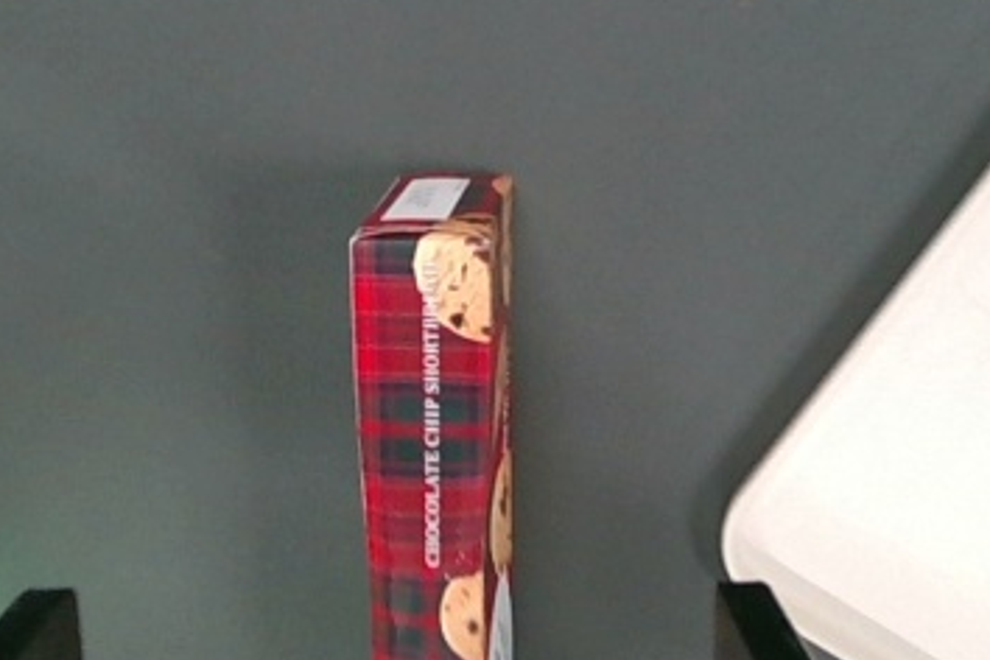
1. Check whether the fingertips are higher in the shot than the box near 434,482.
No.
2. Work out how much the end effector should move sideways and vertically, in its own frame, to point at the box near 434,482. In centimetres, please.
Right by 0.3 cm, then down by 3.9 cm.
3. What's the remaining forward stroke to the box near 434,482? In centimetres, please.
13.8 cm.
